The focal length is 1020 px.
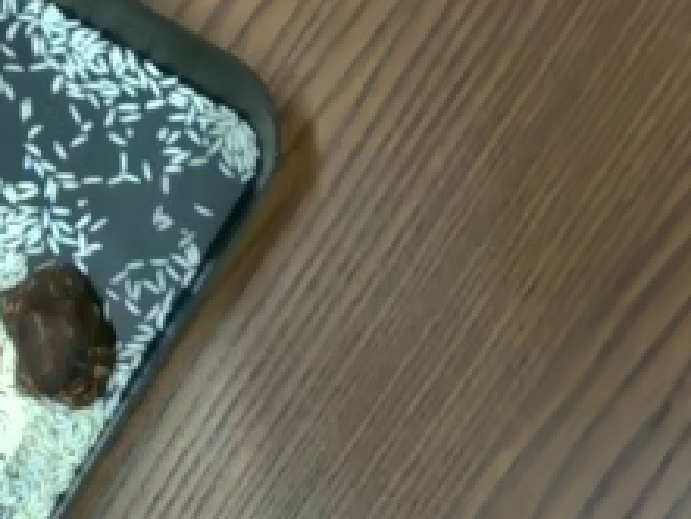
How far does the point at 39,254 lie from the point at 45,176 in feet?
0.081

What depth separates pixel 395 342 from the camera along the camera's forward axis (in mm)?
312

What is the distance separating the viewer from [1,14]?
1.010 ft

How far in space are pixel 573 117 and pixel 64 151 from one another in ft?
0.493

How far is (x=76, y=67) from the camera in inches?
12.13

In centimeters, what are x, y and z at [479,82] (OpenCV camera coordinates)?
(3.7, -5.1, 31.2)

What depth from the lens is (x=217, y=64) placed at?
29.6 centimetres

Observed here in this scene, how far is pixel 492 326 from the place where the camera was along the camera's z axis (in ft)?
1.023

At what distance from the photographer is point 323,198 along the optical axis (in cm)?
31.1

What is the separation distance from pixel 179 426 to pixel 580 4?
0.557ft

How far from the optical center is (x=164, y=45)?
0.301 m

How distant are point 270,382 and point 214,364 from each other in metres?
0.018

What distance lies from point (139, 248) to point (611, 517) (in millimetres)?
159

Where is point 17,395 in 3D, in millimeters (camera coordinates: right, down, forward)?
(-103, 43, 307)

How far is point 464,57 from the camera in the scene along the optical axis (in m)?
0.312

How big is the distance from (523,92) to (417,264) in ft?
0.189

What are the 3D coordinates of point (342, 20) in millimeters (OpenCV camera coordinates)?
(-2, -71, 311)

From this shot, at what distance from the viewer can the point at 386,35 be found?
1.022 ft
